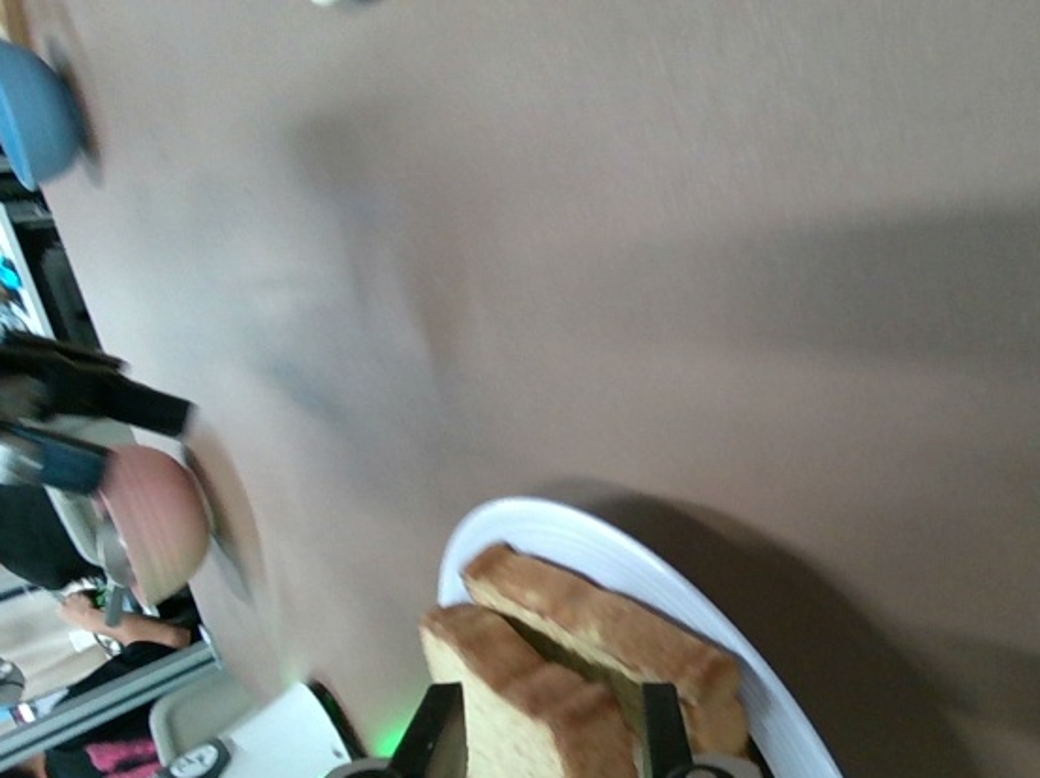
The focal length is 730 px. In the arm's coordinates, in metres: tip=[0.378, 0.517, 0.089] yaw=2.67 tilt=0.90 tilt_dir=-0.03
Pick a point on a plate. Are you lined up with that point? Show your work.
Plate: at (550, 530)
Going straight down, the gripper lands at: (708, 614)
Error right in the picture ≈ -0.067 m
Error up in the picture ≈ -0.004 m
Picture right, in the arm's axes = (cos(yaw), sin(yaw)) = (cos(2.67), sin(2.67)) = (-0.891, 0.454)
Picture up, in the arm's axes = (-sin(yaw), cos(yaw)) = (-0.454, -0.891)
Move = error right * picture right + error up * picture up = -0.067 * (-0.891, 0.454) + (-0.004) * (-0.454, -0.891) = (0.062, -0.027) m
Target = tip + move = (0.378, 0.517) + (0.062, -0.027) = (0.440, 0.490) m
Length of the move = sqrt(0.062^2 + (-0.027)^2) = 0.068 m
Lined up (within 0.02 m)? 0.068 >= 0.02, so no
